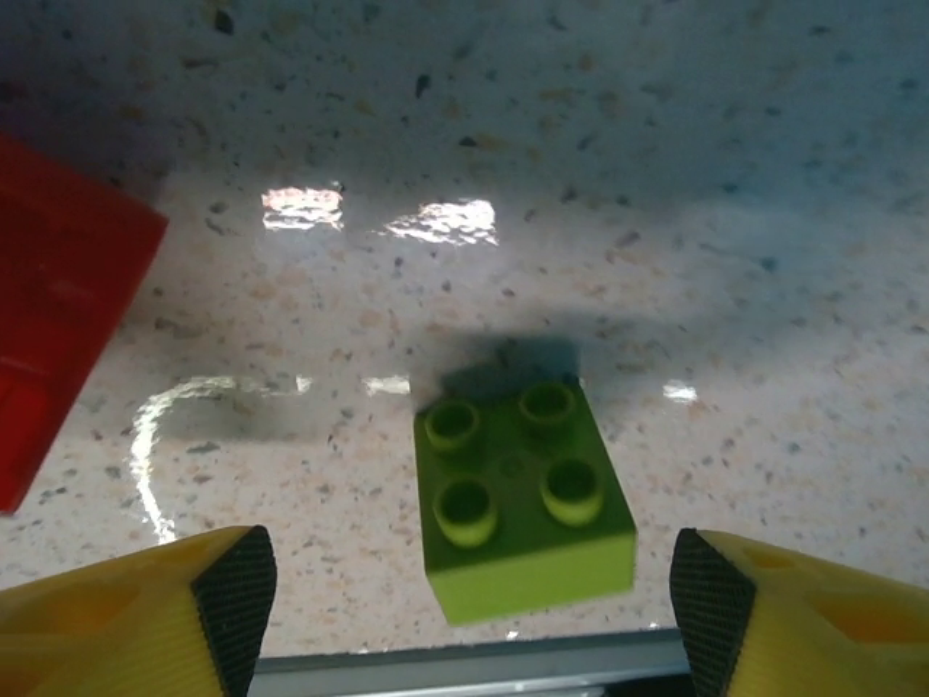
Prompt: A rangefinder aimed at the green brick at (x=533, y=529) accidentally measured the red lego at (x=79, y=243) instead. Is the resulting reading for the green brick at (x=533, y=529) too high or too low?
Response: too low

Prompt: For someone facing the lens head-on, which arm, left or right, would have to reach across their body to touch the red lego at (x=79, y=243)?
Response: left

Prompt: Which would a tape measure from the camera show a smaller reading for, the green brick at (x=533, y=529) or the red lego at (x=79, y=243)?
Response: the red lego

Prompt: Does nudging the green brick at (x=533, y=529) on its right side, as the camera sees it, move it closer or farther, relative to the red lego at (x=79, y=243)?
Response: closer

